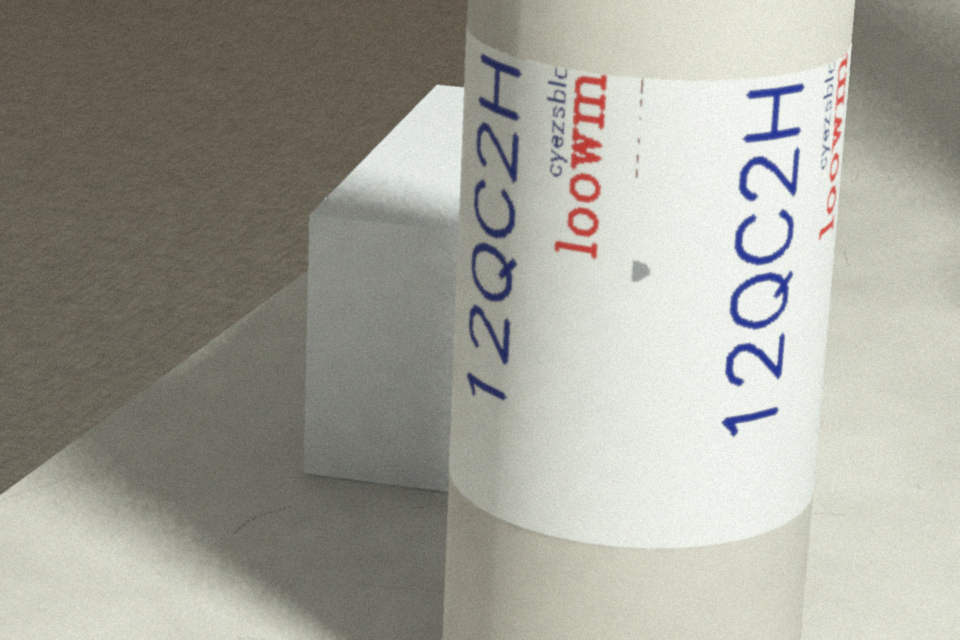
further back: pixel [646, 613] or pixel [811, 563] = pixel [811, 563]
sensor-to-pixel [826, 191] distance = 452 millimetres
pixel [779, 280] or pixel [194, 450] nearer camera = pixel [779, 280]
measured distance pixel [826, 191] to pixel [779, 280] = 16 millimetres
